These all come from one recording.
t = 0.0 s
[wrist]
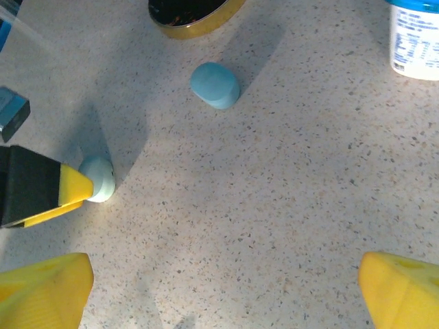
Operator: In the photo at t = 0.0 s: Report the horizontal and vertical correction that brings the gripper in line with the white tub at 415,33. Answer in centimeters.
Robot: right 13.0; up 7.4
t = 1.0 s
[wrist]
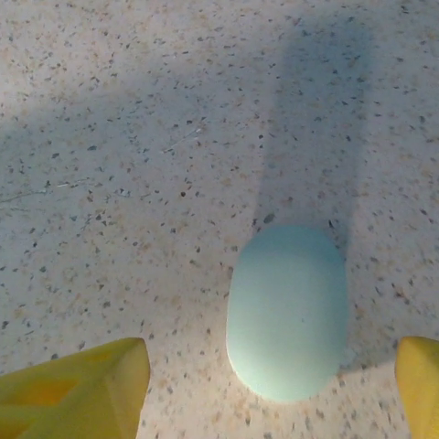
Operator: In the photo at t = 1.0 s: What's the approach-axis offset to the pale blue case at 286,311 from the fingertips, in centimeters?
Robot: 2.6
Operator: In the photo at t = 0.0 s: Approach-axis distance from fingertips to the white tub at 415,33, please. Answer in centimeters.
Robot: 13.4
